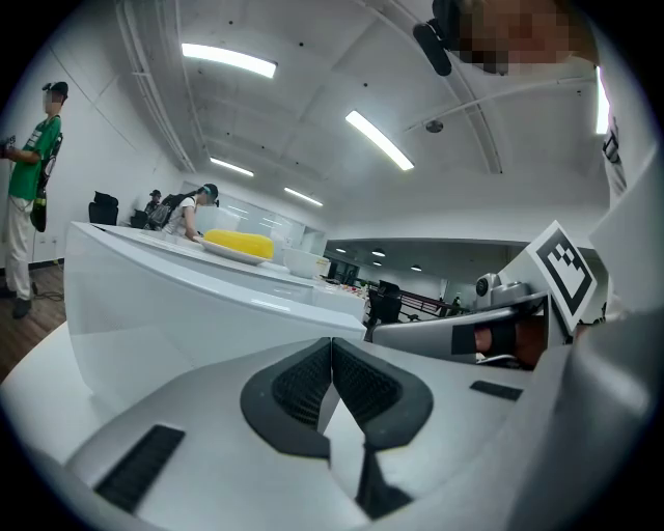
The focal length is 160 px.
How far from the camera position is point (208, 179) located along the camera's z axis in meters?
3.842

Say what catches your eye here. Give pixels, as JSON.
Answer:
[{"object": "door", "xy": [187, 302]}]

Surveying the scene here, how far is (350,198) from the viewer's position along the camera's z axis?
5.204 metres

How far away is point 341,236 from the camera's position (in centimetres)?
518.6

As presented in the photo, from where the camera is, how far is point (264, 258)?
0.907ft

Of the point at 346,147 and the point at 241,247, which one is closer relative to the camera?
the point at 241,247

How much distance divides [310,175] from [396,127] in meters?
3.045

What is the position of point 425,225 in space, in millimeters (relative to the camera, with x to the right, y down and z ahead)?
(1983, -793, 2917)

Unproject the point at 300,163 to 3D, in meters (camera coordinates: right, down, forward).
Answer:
(-0.878, -2.963, 4.123)

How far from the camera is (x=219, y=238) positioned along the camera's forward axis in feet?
0.858

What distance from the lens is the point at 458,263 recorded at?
5613 mm

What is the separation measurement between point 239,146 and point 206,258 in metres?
5.257

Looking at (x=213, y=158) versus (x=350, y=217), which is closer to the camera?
(x=213, y=158)

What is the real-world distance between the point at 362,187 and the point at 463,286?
20.149 feet

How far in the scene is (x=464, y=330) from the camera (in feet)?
0.278

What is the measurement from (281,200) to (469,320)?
560.2cm

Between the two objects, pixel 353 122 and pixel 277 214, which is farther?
pixel 277 214

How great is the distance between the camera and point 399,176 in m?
3.449
